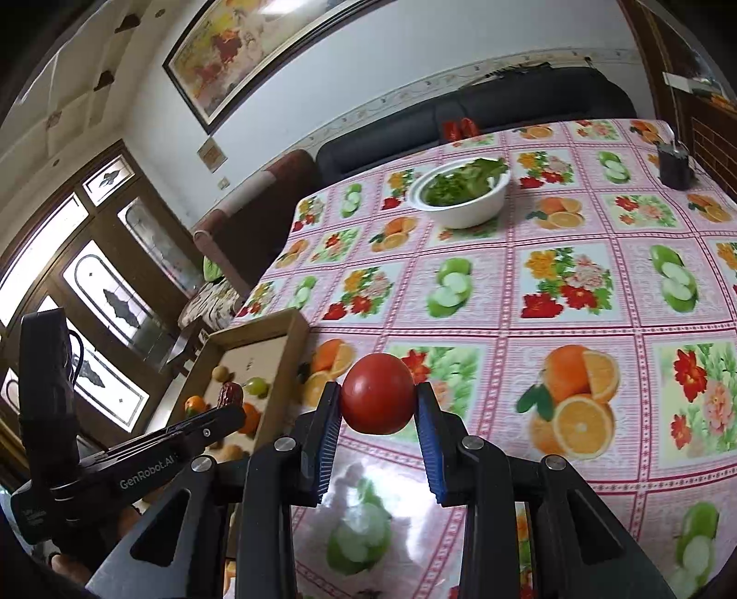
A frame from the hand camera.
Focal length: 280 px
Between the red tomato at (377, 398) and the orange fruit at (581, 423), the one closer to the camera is the red tomato.
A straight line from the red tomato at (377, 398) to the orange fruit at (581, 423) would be 6 in long.
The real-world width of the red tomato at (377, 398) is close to 1 in.
